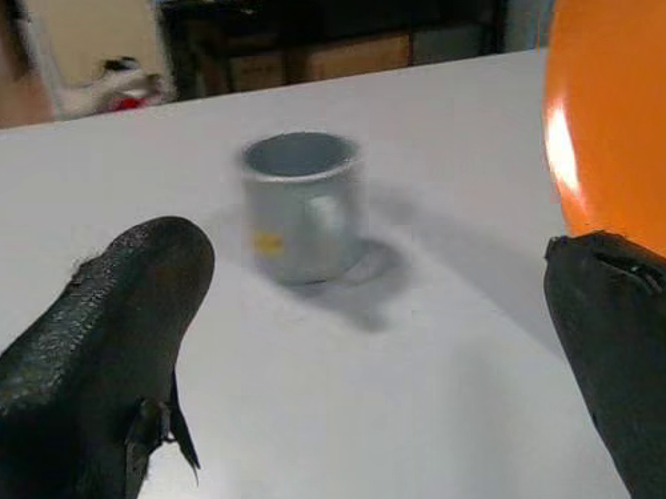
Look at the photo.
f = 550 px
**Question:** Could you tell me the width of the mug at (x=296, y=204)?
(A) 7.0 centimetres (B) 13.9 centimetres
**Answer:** A

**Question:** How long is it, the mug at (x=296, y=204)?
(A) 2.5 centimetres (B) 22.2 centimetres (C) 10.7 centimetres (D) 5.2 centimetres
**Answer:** C

